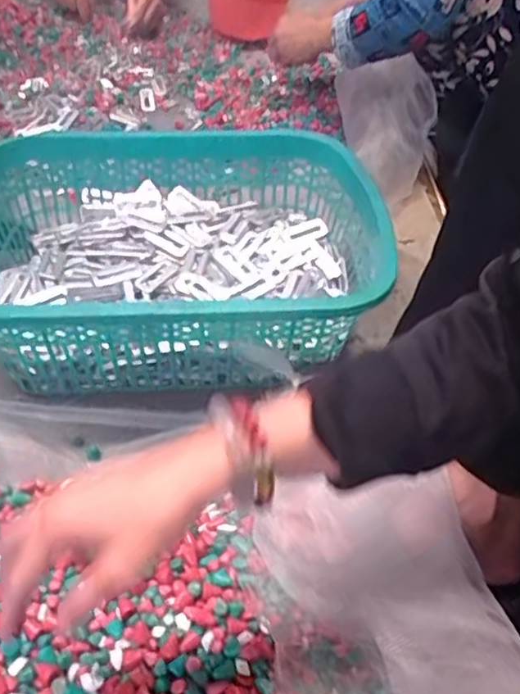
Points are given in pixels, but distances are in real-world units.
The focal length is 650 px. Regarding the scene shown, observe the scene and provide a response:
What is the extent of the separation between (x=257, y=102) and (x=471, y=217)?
969 mm

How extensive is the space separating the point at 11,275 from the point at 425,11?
0.669 m

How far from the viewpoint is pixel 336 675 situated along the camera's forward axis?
0.494m

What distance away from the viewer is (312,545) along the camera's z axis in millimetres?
537

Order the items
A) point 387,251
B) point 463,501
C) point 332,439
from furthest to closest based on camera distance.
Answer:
point 387,251 → point 463,501 → point 332,439

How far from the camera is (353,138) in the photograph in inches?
42.38

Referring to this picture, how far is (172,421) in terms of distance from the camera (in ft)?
2.217

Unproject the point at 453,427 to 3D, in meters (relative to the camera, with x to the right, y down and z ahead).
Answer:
(0.106, 0.044, 0.356)

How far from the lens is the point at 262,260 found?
0.799 meters

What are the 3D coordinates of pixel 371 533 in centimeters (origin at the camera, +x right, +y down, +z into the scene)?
(9.2, 15.5, 53.2)

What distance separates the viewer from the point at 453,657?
1.364ft

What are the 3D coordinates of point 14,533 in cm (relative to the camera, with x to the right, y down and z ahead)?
(-13.9, 10.6, 36.0)

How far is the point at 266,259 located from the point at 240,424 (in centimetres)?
47.1

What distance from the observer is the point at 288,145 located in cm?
83.5

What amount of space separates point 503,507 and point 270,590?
0.200m

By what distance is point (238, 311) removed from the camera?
59.7 centimetres

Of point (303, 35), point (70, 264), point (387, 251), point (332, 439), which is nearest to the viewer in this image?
point (332, 439)

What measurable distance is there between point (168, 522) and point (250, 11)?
1464 millimetres

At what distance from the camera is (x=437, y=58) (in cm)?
111.5

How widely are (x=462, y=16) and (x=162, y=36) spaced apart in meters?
0.799

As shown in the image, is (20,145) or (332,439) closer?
(332,439)

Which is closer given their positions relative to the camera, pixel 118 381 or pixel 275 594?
pixel 275 594

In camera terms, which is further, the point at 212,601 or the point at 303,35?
the point at 303,35
